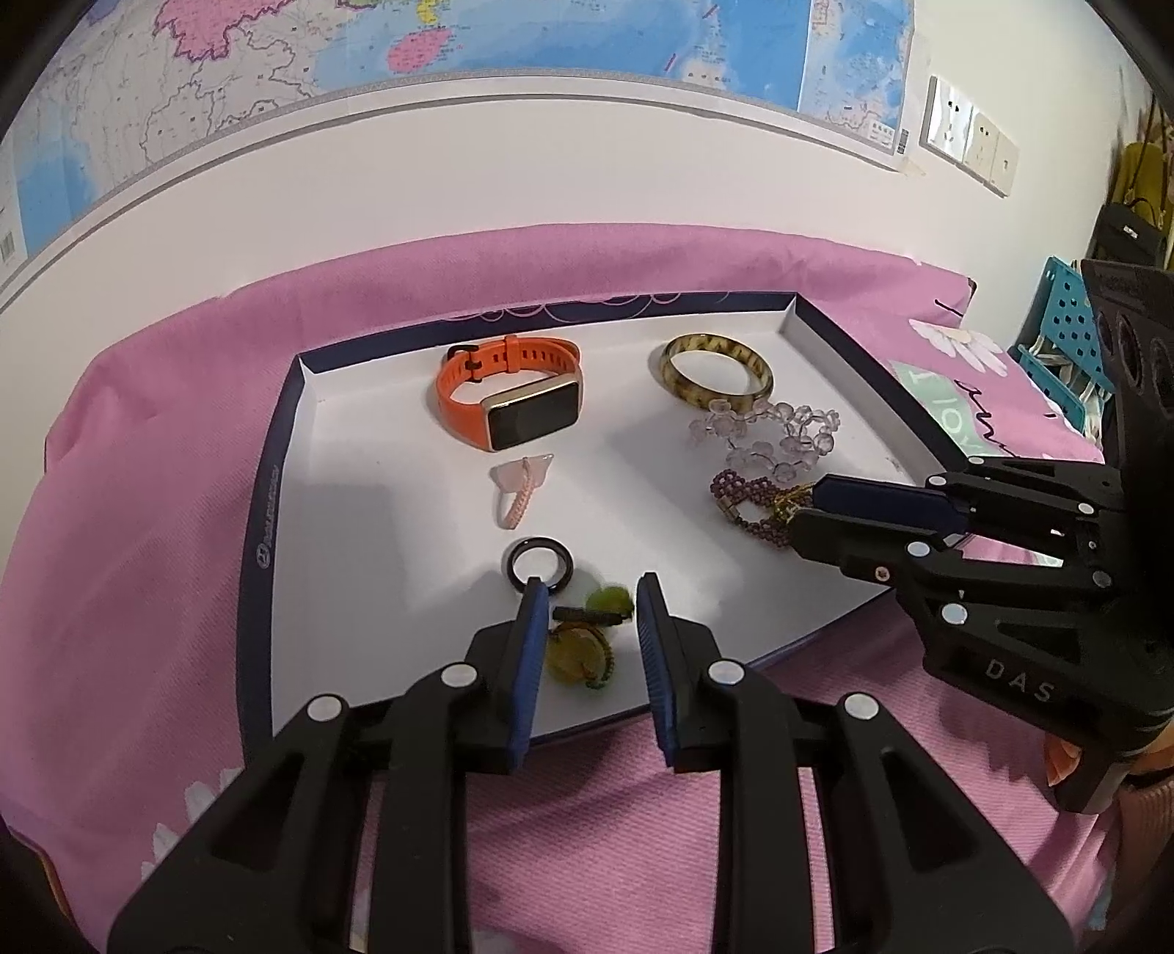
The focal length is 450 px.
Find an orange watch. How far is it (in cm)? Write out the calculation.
Location: (527, 412)
Opposite edges: (439, 405), (581, 377)
Apparent span = √((581 - 439)² + (405 - 377)²) = 145 px
True span ≈ 6.1 cm
Depth = focal length · true span / apparent span = 450 · 6.1 / 145 = 18.9 cm
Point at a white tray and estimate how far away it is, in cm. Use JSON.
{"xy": [376, 548], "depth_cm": 15.1}
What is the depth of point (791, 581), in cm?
15.4
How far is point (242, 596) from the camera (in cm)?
10.2
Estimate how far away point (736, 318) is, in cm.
25.7
